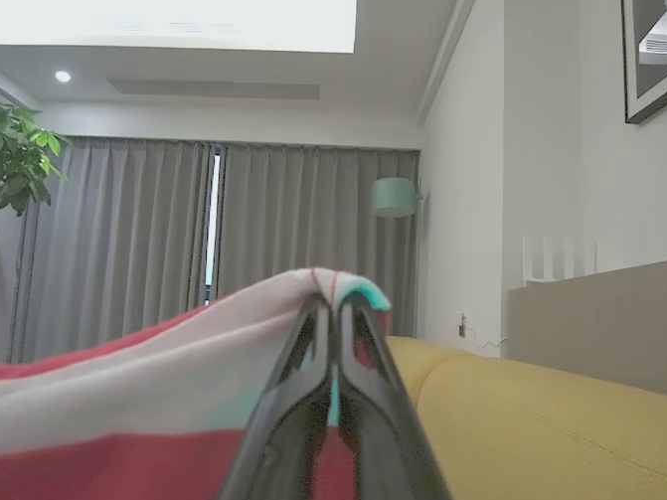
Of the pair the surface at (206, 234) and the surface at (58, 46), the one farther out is the surface at (206, 234).
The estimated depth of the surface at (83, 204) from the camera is 374 centimeters.
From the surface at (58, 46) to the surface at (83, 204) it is 114 centimeters.
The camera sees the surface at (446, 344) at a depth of 245 centimeters.
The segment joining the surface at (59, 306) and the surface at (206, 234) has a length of 121 centimeters.
